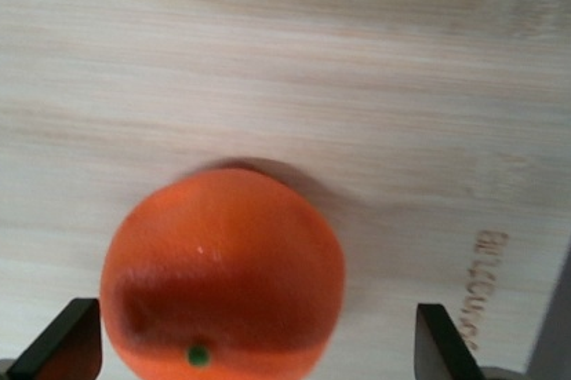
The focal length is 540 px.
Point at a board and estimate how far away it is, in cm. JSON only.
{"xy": [261, 68], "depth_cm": 17.0}
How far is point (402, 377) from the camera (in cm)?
22.2
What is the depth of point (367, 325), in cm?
21.1
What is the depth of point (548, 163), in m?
0.173
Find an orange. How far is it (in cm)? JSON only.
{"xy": [221, 285], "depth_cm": 14.5}
